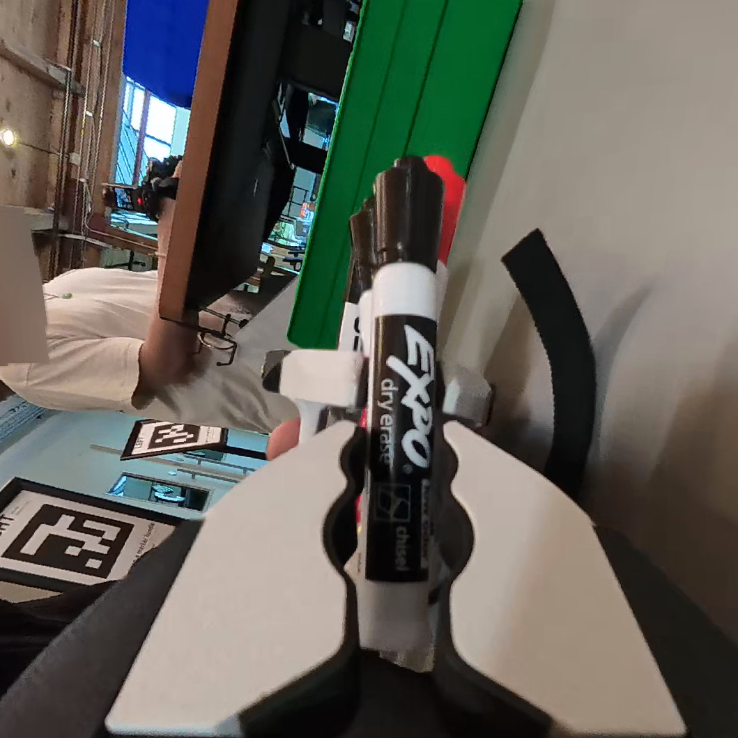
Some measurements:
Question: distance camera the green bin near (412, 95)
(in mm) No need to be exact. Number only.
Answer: 425

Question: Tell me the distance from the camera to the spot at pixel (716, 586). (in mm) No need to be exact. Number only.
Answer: 115

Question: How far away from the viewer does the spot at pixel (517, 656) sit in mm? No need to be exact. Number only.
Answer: 66

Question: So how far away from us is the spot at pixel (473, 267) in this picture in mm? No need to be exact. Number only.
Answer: 372

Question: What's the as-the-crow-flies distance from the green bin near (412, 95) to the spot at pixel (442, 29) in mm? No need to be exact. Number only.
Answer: 43

